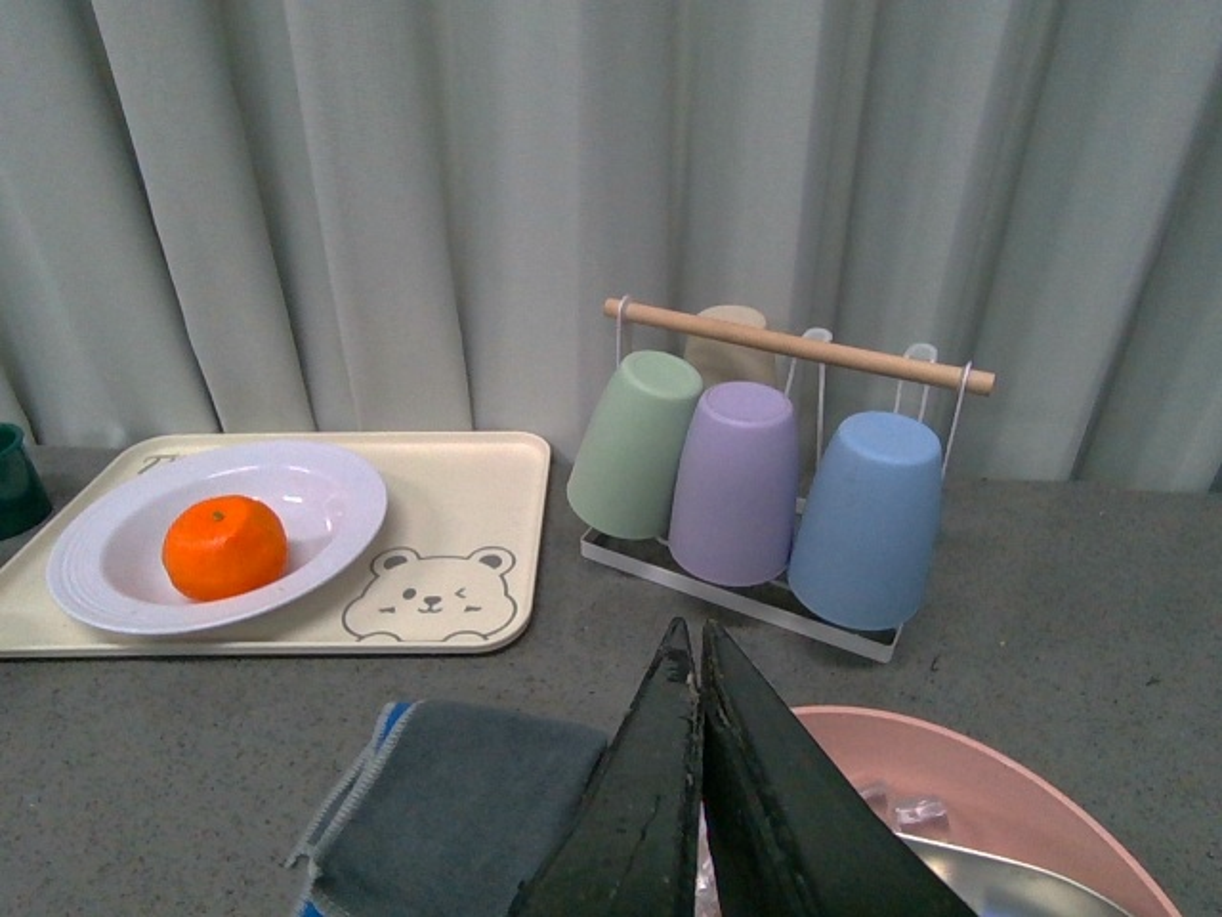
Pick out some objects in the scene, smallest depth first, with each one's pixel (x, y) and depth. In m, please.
- pink bowl: [995, 805]; 0.293 m
- dark gray folded cloth: [449, 807]; 0.365 m
- blue cup: [862, 553]; 0.397 m
- purple cup: [734, 503]; 0.425 m
- green cup: [621, 484]; 0.472 m
- orange fruit: [226, 545]; 0.477 m
- cup drying rack: [772, 602]; 0.501 m
- white plate: [105, 572]; 0.502 m
- beige cup: [716, 362]; 0.528 m
- green cup: [23, 501]; 0.592 m
- cream bear tray: [464, 511]; 0.606 m

